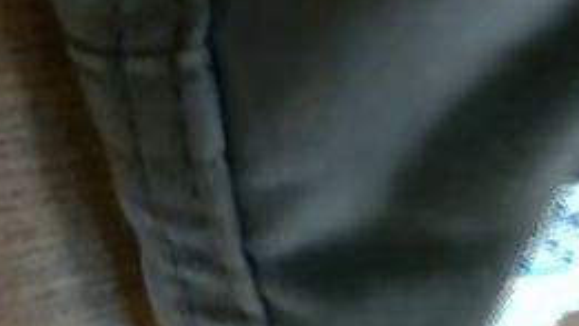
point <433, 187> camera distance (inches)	3.1
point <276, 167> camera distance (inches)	2.8
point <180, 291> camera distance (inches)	3.2
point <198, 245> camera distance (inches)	3.1
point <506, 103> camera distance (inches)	3.0
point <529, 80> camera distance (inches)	3.0
